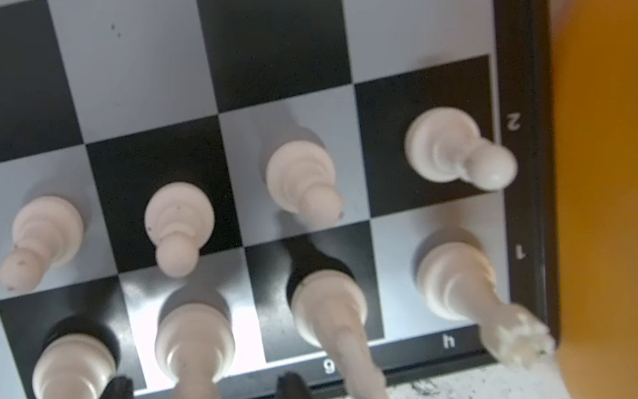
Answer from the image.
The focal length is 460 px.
**At what distance from the camera does the point at (239, 224) appear in meters? Digits only.**
0.112

**depth from camera for the point at (339, 1)
I need it in meters. Digits only.**
0.103

**What's the range from the camera to the point at (463, 81) in meters? Digits only.**
0.116

